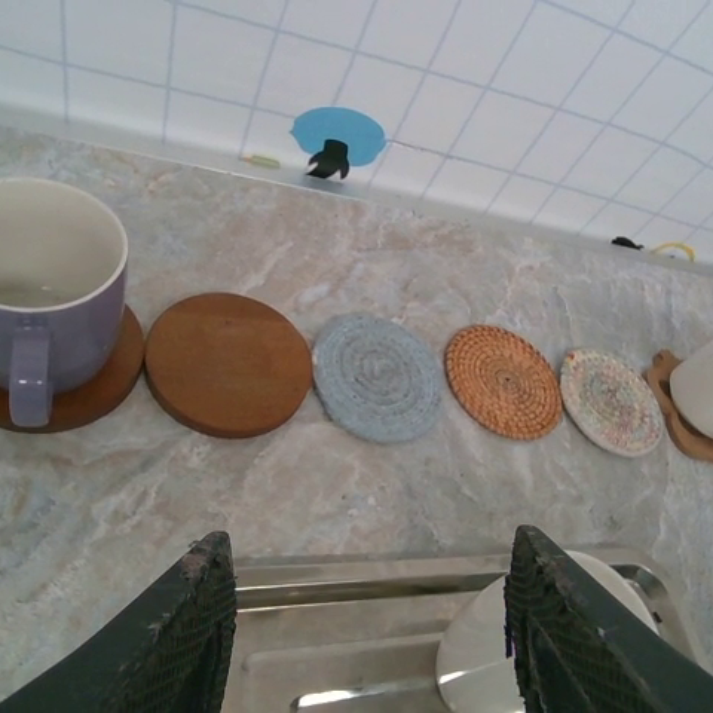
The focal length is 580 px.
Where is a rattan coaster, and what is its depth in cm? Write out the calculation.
Pixel: (502, 382)
Endpoints: (454, 334), (550, 429)
Span in pixels = √((550 − 454)² + (429 − 334)²) = 135 px
Physical span ≈ 10.8 cm
Depth = focal length × physical span ÷ span in pixels = 580 × 10.8 ÷ 135 = 46.4 cm
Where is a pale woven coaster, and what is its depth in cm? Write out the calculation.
Pixel: (611, 401)
Endpoints: (562, 363), (657, 444)
Span in pixels = √((657 − 562)² + (444 − 363)²) = 125 px
Physical span ≈ 10.4 cm
Depth = focal length × physical span ÷ span in pixels = 580 × 10.4 ÷ 125 = 48.3 cm
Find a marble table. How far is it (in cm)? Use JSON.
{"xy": [113, 505], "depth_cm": 31.7}
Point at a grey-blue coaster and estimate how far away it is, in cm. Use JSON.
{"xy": [378, 378], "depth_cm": 42.6}
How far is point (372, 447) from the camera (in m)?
0.40
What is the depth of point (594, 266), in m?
0.63
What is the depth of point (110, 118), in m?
0.50
